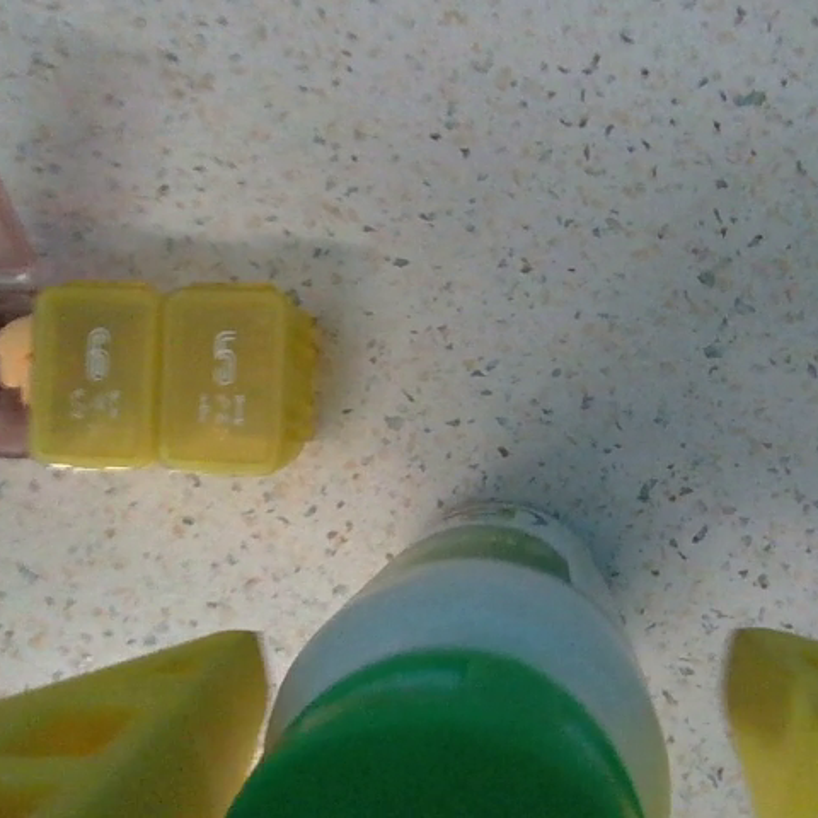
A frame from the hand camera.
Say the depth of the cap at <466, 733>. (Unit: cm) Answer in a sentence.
In camera coordinates, the cap at <466, 733> has a depth of 5.6 cm.

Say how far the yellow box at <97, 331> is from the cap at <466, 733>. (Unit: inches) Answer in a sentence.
The distance from the yellow box at <97, 331> to the cap at <466, 733> is 5.1 in.

